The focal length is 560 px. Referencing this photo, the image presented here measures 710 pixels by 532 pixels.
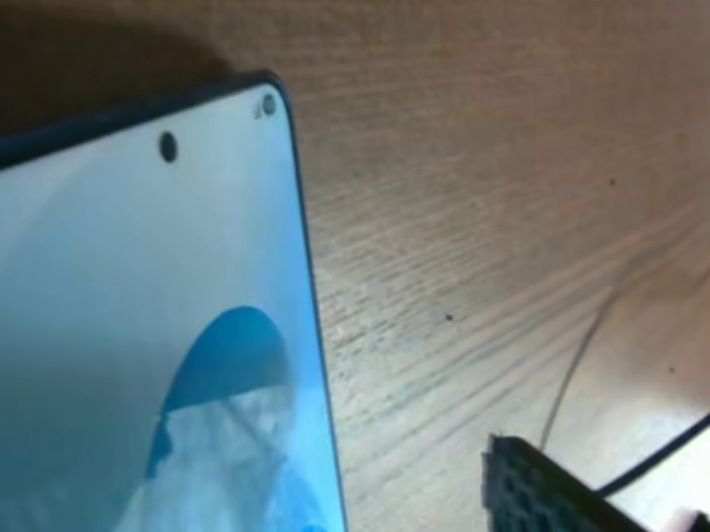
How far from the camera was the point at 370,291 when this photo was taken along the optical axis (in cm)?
13.3

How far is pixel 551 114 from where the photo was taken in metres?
0.175

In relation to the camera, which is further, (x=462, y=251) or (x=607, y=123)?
(x=607, y=123)

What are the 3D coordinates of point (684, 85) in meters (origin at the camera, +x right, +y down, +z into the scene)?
(0.145, -0.080, 0.251)

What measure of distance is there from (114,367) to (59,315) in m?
0.011

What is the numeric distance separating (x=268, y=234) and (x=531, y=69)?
0.108 meters

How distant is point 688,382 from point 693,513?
0.701 ft

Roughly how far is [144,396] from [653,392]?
0.319 meters

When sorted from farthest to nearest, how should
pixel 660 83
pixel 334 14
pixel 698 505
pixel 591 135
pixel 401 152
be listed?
pixel 698 505, pixel 660 83, pixel 591 135, pixel 401 152, pixel 334 14

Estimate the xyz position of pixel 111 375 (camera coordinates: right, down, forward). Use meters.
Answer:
(-0.032, 0.014, 0.073)

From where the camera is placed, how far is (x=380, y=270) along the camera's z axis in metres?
0.134

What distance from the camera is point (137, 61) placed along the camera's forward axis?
0.084 m

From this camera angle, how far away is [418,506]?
0.555 ft

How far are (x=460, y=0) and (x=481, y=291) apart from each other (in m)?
0.079

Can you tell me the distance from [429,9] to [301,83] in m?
0.041

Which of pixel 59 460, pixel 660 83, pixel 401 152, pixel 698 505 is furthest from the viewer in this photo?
pixel 698 505

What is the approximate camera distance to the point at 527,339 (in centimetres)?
19.6

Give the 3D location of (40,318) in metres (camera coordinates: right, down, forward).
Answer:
(-0.037, 0.006, 0.064)

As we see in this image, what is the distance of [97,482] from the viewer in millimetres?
71

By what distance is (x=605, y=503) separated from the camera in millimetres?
73

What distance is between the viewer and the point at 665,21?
0.725ft

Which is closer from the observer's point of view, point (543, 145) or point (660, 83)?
point (543, 145)

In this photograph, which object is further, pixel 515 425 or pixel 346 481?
pixel 515 425
